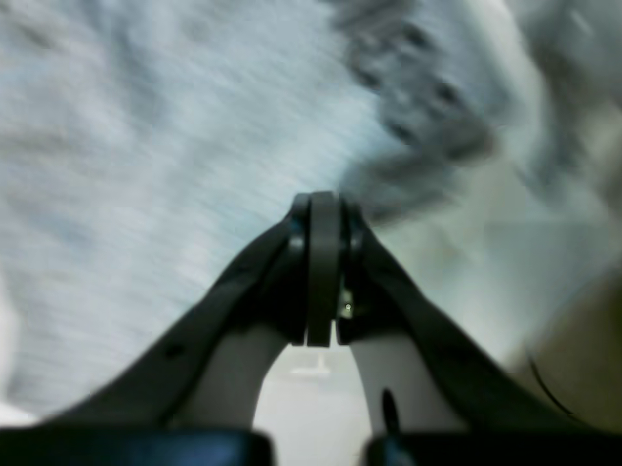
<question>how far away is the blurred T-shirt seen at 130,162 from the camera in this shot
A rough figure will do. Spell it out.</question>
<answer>Sixteen centimetres.</answer>
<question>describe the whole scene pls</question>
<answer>A black gripper reaches up from the bottom of the frame over a light grey-blue piece of cloth, which looks like a garment with a dark grey print. The cloth lies on a pale surface, and there's a darker brownish area at the lower right. The whole image is quite blurry.</answer>
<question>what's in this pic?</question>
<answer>A blurry close-up of light grey-blue fabric with a darker grey pattern on it, seen past a black gripper.</answer>
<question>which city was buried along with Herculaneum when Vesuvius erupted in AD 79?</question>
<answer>Pompeii was buried in that eruption.</answer>
